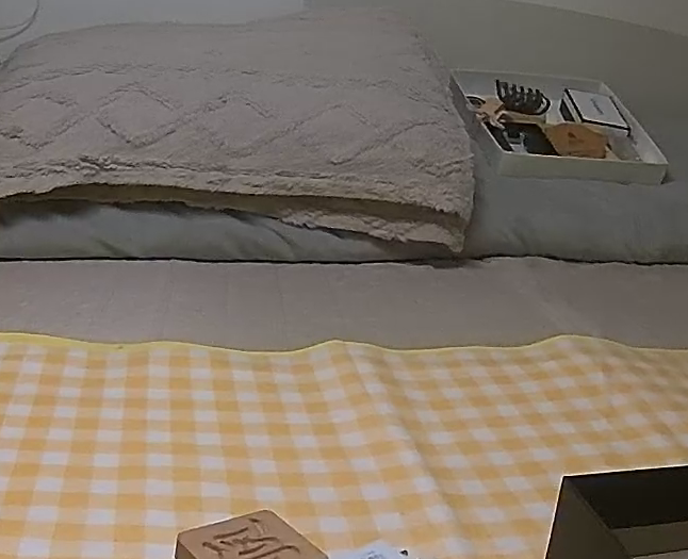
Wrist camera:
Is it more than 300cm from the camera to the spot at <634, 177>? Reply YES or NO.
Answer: NO.
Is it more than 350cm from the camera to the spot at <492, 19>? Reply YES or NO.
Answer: NO.
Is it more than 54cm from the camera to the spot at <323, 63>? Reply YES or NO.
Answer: YES.
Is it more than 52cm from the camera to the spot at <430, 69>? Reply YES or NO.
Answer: YES.
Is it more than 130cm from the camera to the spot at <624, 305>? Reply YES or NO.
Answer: NO.
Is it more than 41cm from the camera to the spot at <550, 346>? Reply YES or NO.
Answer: YES.
